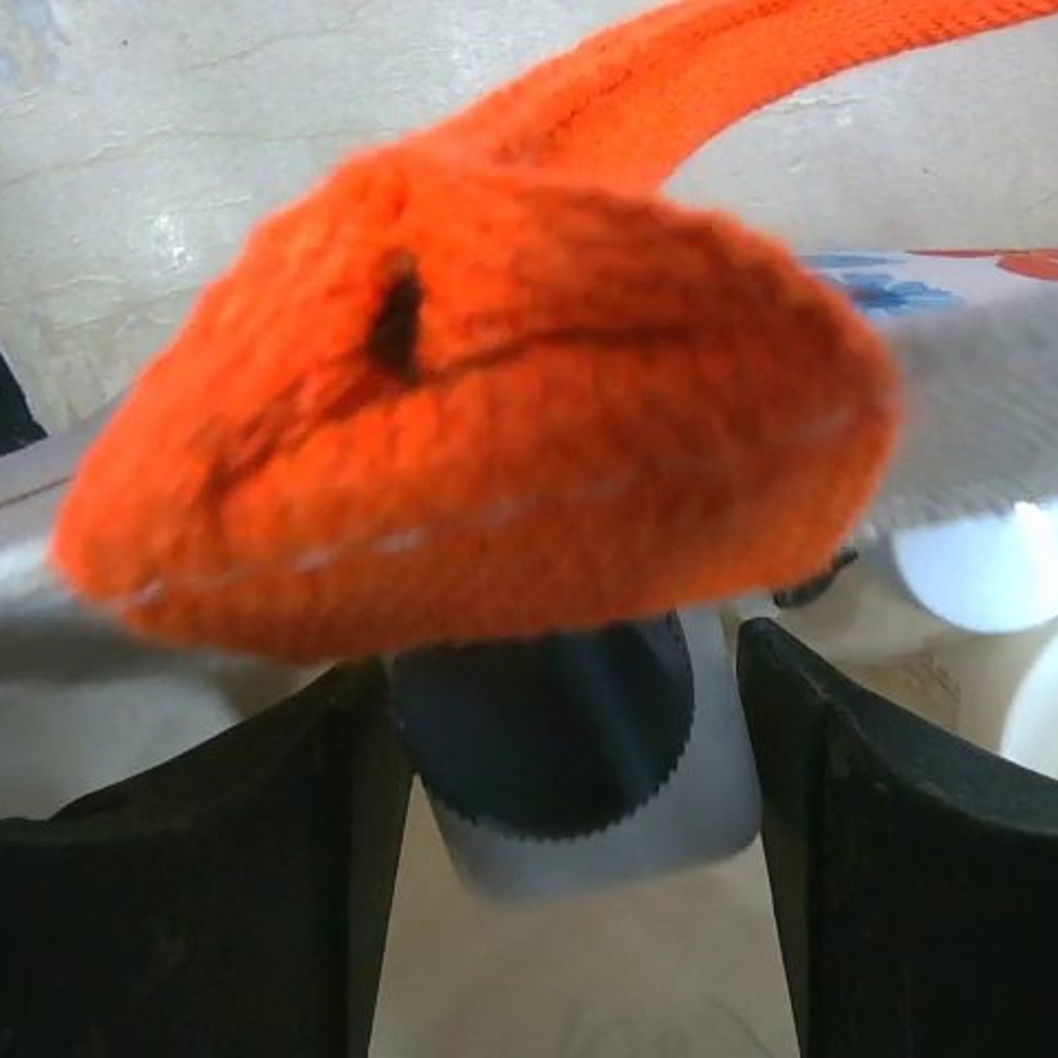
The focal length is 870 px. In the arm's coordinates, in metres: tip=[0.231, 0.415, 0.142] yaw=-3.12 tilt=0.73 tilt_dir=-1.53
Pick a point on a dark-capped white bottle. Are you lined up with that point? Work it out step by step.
Dark-capped white bottle: at (571, 772)
Where the gripper would land, going straight down: (578, 632)
Gap right in the picture: about 0.000 m
Gap up in the picture: about -0.004 m
Picture right, in the arm's axes = (cos(yaw), sin(yaw)) = (cos(-3.12), sin(-3.12)) = (-1.000, -0.022)
Picture up, in the arm's axes = (-sin(yaw), cos(yaw)) = (0.022, -1.000)
Move = gap right * picture right + gap up * picture up = 0.000 * (-1.000, -0.022) + (-0.004) * (0.022, -1.000) = (0.000, 0.004) m
Target = tip + move = (0.231, 0.415) + (0.000, 0.004) = (0.231, 0.419) m
Length of the move = sqrt(0.000^2 + 0.004^2) = 0.004 m
Lined up (within 0.02 m)? 0.004 < 0.02, so yes
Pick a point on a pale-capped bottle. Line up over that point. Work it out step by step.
Pale-capped bottle: at (1008, 556)
Where the gripper would land, going straight down: (578, 632)
Gap right in the picture: about 0.054 m
Gap up in the picture: about 0.020 m
Picture right, in the arm's axes = (cos(yaw), sin(yaw)) = (cos(-3.12), sin(-3.12)) = (-1.000, -0.022)
Picture up, in the arm's axes = (-sin(yaw), cos(yaw)) = (0.022, -1.000)
Move = gap right * picture right + gap up * picture up = 0.054 * (-1.000, -0.022) + 0.020 * (0.022, -1.000) = (-0.054, -0.021) m
Target = tip + move = (0.231, 0.415) + (-0.054, -0.021) = (0.177, 0.394) m
Length of the move = sqrt((-0.054)^2 + (-0.021)^2) = 0.058 m
Lined up already (within 0.02 m)? 0.058 >= 0.02, so no
